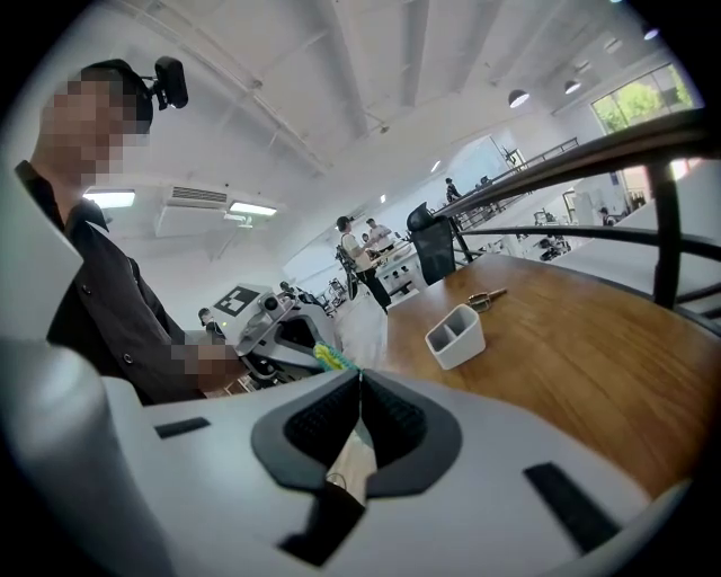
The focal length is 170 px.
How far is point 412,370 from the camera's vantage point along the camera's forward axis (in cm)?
40.8

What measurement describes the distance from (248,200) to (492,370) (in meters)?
3.94

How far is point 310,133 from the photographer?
7.909 feet

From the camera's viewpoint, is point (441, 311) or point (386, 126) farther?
point (386, 126)

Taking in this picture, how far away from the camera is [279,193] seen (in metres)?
3.49

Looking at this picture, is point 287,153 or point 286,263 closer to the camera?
point 287,153

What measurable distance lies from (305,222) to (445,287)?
4.32 meters

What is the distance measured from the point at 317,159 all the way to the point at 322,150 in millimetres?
271

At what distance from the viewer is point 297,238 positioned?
4.43 metres

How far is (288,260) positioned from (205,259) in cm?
227.5

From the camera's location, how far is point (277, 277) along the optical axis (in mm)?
4429

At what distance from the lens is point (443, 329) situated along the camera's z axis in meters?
0.40

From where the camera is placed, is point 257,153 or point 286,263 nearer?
point 257,153

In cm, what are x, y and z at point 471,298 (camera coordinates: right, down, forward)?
(33.7, 4.4, 45.9)

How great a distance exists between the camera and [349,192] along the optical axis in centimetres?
390.7

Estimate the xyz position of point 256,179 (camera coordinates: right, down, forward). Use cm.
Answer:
(-198.5, -198.0, 262.1)

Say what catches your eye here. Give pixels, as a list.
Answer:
- pale strip (352, 461)

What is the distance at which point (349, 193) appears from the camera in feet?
12.85
